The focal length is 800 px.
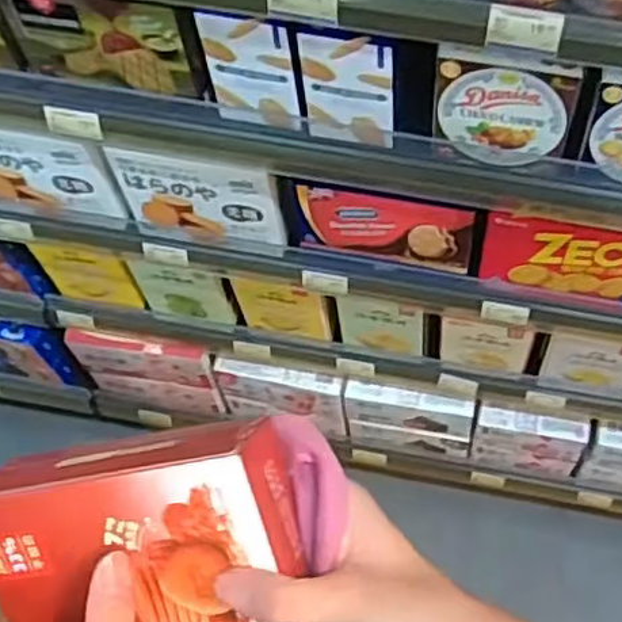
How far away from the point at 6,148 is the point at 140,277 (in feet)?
0.98

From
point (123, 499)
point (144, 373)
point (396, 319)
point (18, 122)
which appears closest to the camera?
point (123, 499)

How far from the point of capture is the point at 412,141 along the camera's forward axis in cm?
89.1

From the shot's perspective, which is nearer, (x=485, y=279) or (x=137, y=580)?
(x=137, y=580)

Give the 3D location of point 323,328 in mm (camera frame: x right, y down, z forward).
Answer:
(22, 30, 1319)

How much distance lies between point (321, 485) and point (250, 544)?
1.83 inches

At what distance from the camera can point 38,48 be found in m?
0.94

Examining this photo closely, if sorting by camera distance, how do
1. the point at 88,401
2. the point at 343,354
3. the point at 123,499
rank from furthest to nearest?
the point at 88,401 > the point at 343,354 > the point at 123,499

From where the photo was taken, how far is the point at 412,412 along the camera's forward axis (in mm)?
1418

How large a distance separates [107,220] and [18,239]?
0.17 m

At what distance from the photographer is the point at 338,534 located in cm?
38.0

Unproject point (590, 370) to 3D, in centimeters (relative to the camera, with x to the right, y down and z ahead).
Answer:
(43.0, 9.1, 118.7)

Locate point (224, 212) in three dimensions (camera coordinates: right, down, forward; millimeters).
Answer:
(-112, -129, 1100)

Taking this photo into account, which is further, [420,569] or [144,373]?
[144,373]

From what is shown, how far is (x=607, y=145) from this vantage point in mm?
819

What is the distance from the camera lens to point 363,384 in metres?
1.39

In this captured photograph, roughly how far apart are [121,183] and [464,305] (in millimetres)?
488

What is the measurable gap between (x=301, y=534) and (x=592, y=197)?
2.155ft

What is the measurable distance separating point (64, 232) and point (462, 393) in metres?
0.68

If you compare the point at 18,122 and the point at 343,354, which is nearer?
the point at 18,122

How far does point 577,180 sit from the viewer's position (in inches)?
34.78

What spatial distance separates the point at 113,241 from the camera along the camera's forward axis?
1.24m

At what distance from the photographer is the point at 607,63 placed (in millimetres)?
746
